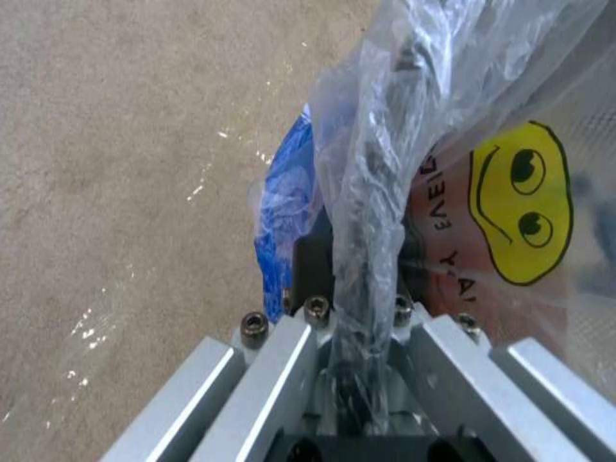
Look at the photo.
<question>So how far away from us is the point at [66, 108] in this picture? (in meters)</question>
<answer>0.40</answer>
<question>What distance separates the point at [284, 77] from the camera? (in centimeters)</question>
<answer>53</answer>
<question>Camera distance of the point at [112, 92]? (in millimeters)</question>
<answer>425</answer>
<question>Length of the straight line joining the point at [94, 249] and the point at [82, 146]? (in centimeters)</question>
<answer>11</answer>
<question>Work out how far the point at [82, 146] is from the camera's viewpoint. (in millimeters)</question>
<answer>389</answer>
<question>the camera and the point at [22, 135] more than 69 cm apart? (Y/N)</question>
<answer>N</answer>
